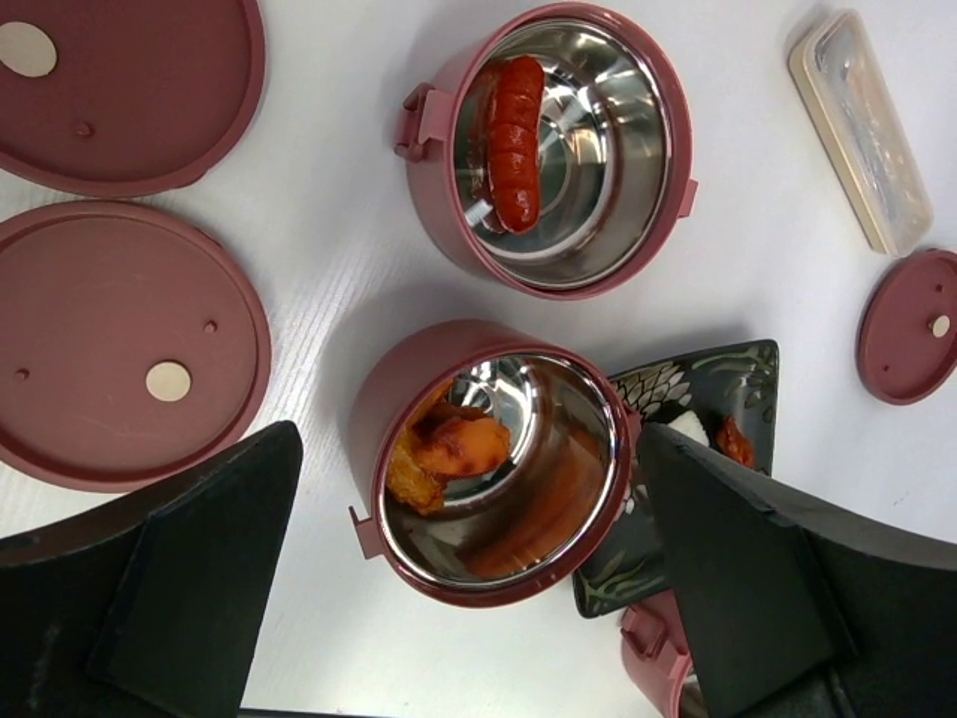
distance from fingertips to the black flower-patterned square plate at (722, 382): 345 millimetres
